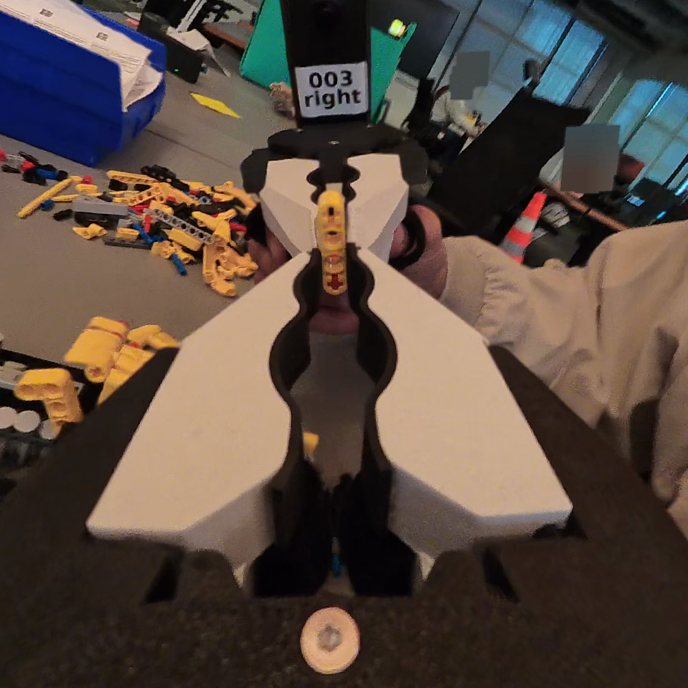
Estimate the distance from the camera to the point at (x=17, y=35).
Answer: Roughly 0.369 m from the viewpoint.
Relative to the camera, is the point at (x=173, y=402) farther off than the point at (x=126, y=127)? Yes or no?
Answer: no
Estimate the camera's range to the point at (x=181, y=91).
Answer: Maybe 0.849 m.
